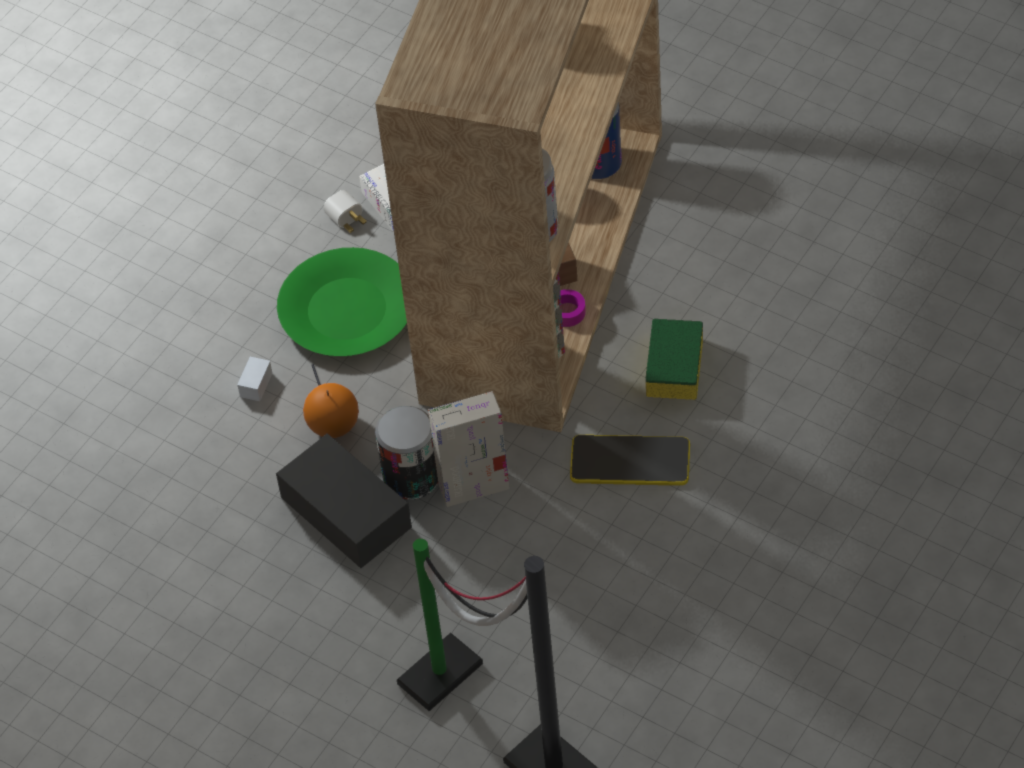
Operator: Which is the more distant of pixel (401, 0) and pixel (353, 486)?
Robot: pixel (401, 0)
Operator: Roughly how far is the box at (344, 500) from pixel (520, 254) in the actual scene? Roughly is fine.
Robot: 0.4 m
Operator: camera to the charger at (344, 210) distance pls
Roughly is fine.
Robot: 4.0 m
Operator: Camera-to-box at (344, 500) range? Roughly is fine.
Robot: 3.7 m
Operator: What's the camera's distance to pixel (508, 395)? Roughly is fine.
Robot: 3.7 m
